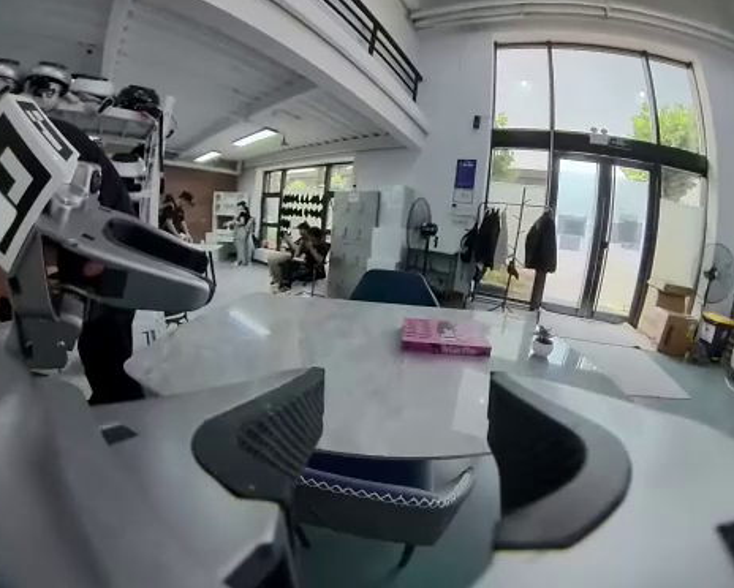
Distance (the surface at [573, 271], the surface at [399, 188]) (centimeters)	295
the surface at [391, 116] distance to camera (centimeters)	251
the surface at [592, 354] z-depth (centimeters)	188
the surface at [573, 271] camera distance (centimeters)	272
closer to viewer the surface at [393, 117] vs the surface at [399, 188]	surface at [393, 117]
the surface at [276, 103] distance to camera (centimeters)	240
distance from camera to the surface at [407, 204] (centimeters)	353
